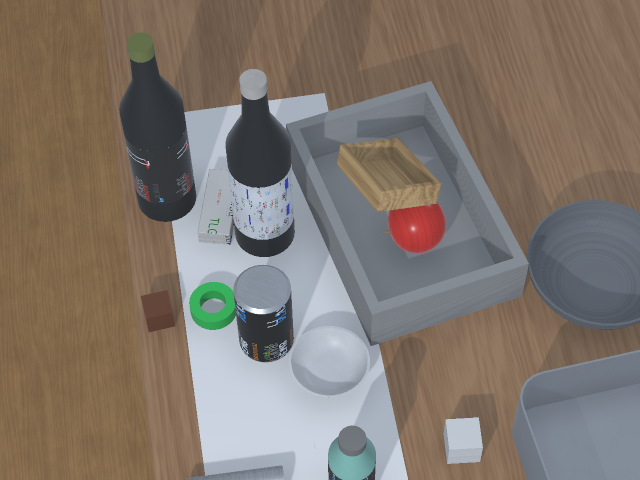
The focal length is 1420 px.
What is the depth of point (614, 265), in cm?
177.3
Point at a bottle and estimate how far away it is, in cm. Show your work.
Position in the image: (156, 137)
Opposite edges: (123, 131), (185, 121)
Span in pixels = √((185 − 123)² + (131 − 121)²) = 63 px
True span ≈ 7.4 cm
Depth = focal length × true span ÷ span in pixels = 1420 × 7.4 ÷ 63 = 166.8 cm
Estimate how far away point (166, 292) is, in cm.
172.5
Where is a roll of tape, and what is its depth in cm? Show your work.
Position in the image: (212, 293)
Opposite edges: (209, 282), (215, 329)
Span in pixels = √((215 − 209)² + (329 − 282)²) = 47 px
True span ≈ 6.0 cm
Depth = focal length × true span ÷ span in pixels = 1420 × 6.0 ÷ 47 = 181.3 cm
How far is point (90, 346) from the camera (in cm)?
269.7
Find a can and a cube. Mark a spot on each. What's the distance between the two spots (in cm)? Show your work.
Can: pixel (264, 313), depth ≈ 160.7 cm
Cube: pixel (158, 311), depth ≈ 171.0 cm
Difference across the image ≈ 13.1 cm
Depth difference = 171.0 − 160.7 = 10.3 cm
Distance = √(difference across the image² + depth difference²) = √(13.1² + 10.3²) = 16.7 cm
